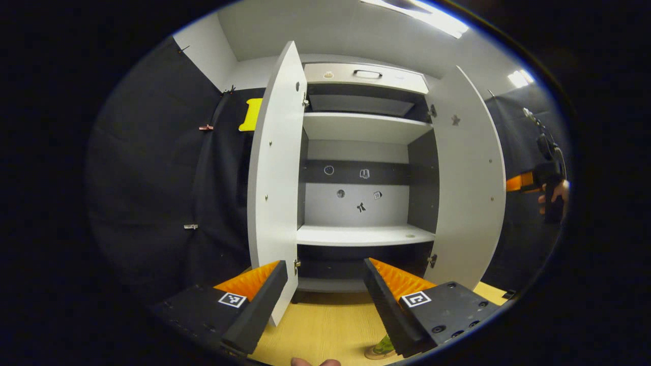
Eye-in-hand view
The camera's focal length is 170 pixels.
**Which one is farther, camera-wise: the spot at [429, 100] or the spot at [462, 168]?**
The spot at [429, 100]

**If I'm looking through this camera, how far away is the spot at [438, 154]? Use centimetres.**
Approx. 45.9 centimeters

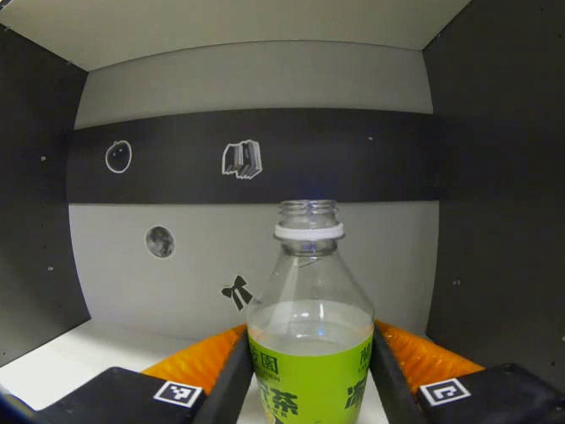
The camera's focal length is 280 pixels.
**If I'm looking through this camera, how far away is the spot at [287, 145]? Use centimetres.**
Approx. 28.9 centimeters

